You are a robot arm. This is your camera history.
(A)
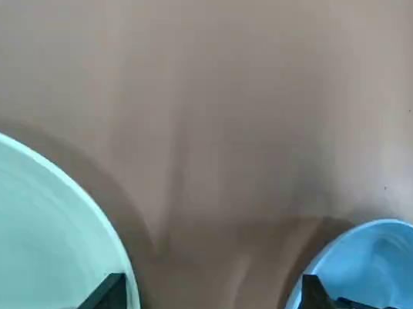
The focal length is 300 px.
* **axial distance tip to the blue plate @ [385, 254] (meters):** 0.09
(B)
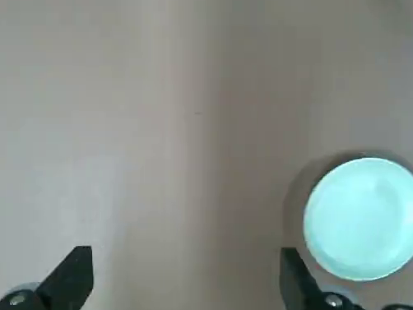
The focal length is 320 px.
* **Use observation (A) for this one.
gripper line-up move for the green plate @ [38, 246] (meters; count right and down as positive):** [-0.08, -0.02]
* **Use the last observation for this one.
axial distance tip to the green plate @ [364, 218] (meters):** 0.35
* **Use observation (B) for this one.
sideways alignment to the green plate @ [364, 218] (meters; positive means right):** 0.26
